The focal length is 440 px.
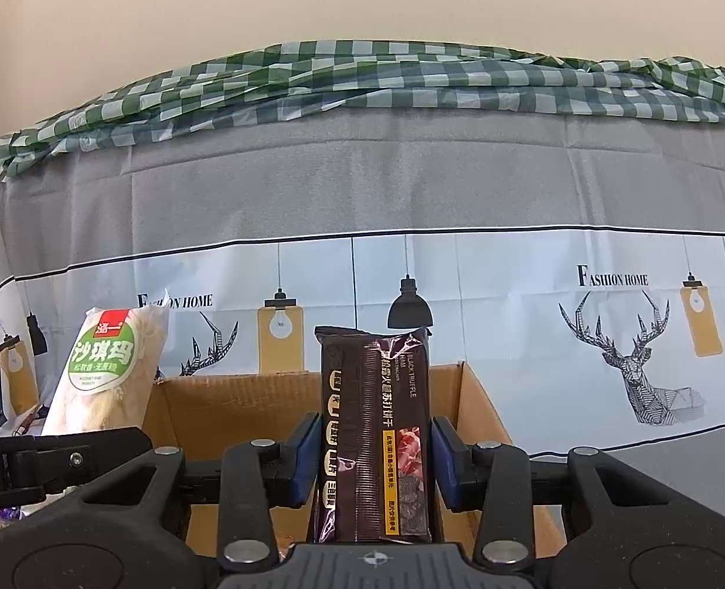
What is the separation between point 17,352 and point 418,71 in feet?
2.276

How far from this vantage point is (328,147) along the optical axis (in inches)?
22.06

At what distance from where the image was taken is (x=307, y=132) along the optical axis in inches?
22.00

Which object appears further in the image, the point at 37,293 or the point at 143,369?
the point at 37,293

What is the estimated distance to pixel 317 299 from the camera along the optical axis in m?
0.569

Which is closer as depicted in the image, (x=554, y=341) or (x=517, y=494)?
(x=517, y=494)

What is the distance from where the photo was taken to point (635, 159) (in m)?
0.563

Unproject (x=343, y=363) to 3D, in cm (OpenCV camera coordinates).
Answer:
(-0.6, 2.1, 13.1)

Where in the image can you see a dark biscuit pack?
[375, 433]

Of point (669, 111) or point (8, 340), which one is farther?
point (669, 111)

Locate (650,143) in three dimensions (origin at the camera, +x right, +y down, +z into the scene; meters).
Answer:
(0.459, -0.252, 0.564)

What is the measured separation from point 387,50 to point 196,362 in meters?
0.578

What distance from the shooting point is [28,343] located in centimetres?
51.1

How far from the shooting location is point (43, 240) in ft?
1.827

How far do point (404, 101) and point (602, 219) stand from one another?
324mm

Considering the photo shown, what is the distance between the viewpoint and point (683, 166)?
1.844 ft

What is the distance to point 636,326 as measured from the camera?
523mm

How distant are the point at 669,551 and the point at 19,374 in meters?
0.703
